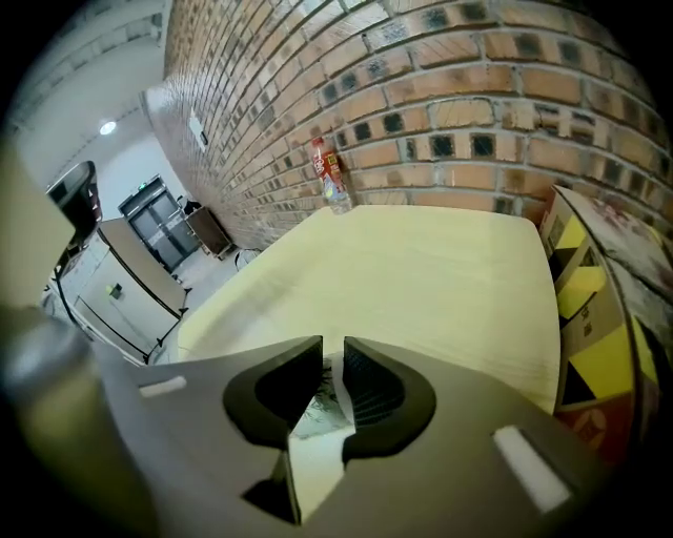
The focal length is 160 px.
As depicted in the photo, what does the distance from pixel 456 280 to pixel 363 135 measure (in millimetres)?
354

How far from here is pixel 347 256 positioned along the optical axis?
28.3 cm

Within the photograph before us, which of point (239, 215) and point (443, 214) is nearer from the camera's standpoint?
point (443, 214)

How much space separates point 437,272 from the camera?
193 mm

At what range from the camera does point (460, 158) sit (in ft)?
0.717

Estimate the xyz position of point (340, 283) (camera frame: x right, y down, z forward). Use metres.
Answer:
(0.004, 0.029, 0.240)

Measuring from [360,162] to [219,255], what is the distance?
3.201 metres

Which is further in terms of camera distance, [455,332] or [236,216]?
[236,216]

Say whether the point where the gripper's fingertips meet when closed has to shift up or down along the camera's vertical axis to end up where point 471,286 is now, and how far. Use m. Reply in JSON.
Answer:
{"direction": "up", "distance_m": 0.026}

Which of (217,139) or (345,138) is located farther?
(217,139)

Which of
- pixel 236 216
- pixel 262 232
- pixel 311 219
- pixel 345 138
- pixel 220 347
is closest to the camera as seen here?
pixel 220 347

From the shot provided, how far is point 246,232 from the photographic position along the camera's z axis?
62.36 inches

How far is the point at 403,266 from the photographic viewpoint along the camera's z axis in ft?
0.732

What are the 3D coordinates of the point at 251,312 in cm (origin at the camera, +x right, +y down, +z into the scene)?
(-15.1, 8.6, 25.4)

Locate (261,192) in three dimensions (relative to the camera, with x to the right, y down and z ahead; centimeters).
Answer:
(-41.6, -39.1, 77.9)

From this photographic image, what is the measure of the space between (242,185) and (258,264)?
80.3cm

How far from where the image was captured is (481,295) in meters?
0.147

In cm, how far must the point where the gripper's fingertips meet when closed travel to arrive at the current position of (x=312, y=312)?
11.2

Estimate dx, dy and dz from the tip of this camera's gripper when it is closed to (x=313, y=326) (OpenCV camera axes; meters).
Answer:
(-0.023, 0.028, 0.090)

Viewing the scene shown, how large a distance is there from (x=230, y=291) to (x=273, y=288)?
14.3cm

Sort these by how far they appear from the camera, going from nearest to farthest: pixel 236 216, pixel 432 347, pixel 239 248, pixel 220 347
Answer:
pixel 432 347
pixel 220 347
pixel 236 216
pixel 239 248

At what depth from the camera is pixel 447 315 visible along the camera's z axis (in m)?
0.148

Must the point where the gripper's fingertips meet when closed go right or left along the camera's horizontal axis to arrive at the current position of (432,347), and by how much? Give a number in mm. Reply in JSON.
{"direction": "right", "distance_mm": 101}

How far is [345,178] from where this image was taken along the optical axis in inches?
16.36

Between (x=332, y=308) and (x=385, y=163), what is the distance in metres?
0.333

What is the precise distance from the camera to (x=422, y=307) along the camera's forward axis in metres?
0.167

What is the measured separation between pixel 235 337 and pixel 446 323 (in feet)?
0.982
